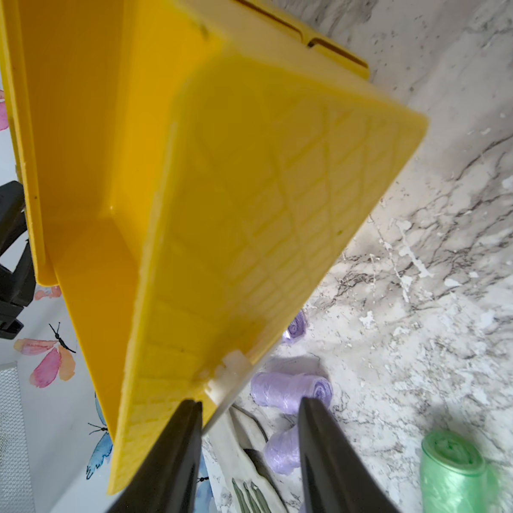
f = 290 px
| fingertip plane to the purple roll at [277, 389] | 0.156 metres |
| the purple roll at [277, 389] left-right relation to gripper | right |
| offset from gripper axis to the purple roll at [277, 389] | right by 0.035 metres and down by 0.173 metres |
